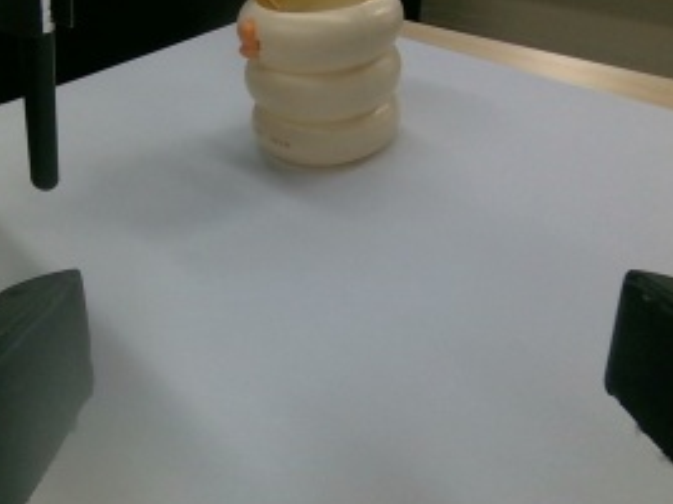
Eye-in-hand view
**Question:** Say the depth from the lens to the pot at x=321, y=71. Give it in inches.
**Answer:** 13 in.

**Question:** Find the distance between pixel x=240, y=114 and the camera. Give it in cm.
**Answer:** 44 cm.

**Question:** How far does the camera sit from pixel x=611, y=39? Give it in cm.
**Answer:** 140 cm.

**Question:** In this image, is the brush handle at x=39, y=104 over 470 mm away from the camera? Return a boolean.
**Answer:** False

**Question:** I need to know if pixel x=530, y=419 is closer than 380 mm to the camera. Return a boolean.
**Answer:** True

